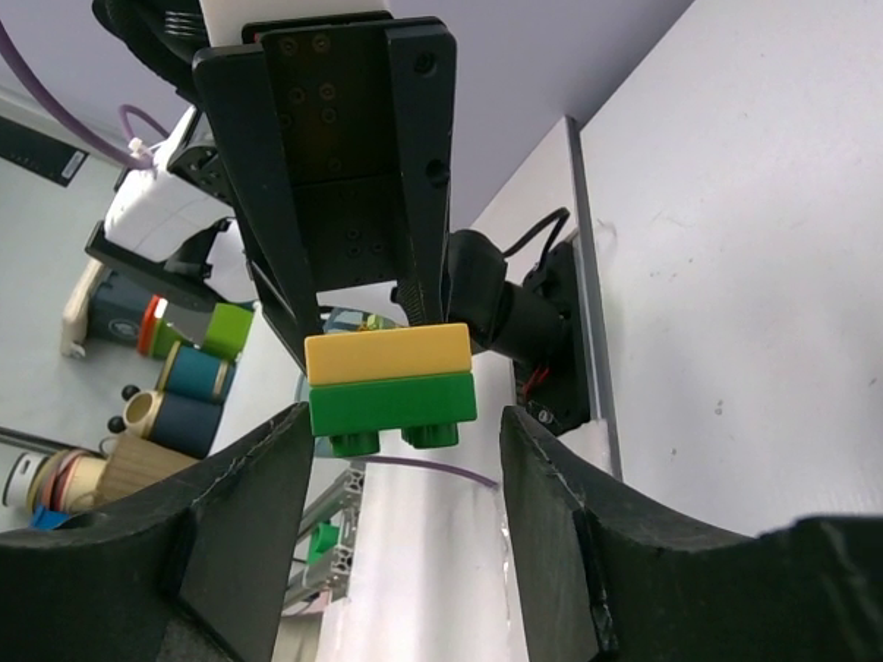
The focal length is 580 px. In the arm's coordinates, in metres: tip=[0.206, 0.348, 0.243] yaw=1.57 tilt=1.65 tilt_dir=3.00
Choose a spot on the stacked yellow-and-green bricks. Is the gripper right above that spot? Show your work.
Stacked yellow-and-green bricks: pixel (388, 374)
Going straight down, the gripper lands: right of the picture
Offset right in the picture ≈ 0.015 m (as if seen from straight overhead; perspective puts the point's pixel left of the landing spot)
Offset up in the picture ≈ -0.005 m
Picture right, in the arm's axes = (cos(yaw), sin(yaw)) = (cos(1.57), sin(1.57)) = (0.001, 1.000)
Picture up, in the arm's axes = (-sin(yaw), cos(yaw)) = (-1.000, 0.001)
Move = offset right × picture right + offset up × picture up = 0.015 × (0.001, 1.000) + (-0.005) × (-1.000, 0.001) = (0.005, 0.015) m
Goal = tip + move = (0.206, 0.348) + (0.005, 0.015) = (0.211, 0.363) m
Length of the move = √(0.005² + 0.015²) = 0.016 m
Lined up (within 0.02 m)? 0.016 < 0.02, so yes
